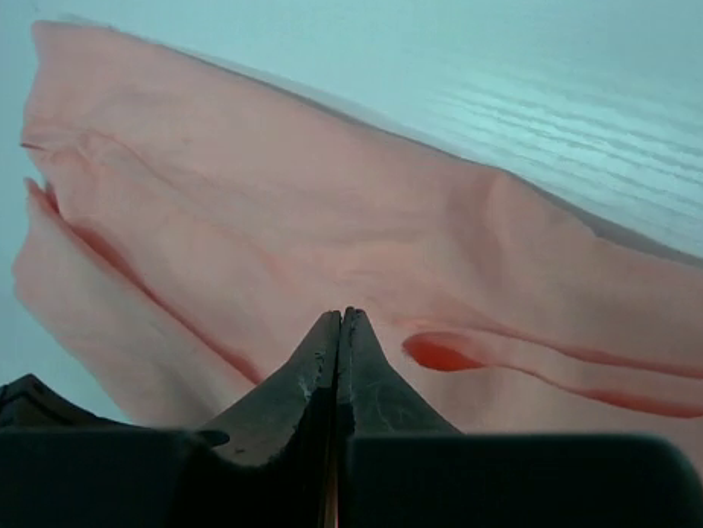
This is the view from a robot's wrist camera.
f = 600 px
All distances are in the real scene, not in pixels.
The Euclidean distance from the spot at pixel (451,124) to the spot at pixel (407,113) measures 2.2 cm.
The spot at pixel (89,302) is more remote from the camera than the spot at pixel (407,113) by 19.6 cm.
Comparing how far the spot at pixel (142,172) and the spot at pixel (451,124) are from the camera, the nearer is the spot at pixel (451,124).
Looking at the spot at pixel (102,274) and the spot at pixel (560,89), what sits nearer the lens is the spot at pixel (560,89).
The segment joining the spot at pixel (89,302) and the spot at pixel (142,172) has a length of 12.2 cm.
The distance of the spot at pixel (61,15) from the spot at pixel (560,89) is about 40.2 cm.
In this image, the depth of the spot at pixel (61,15) is roughly 44.7 cm.
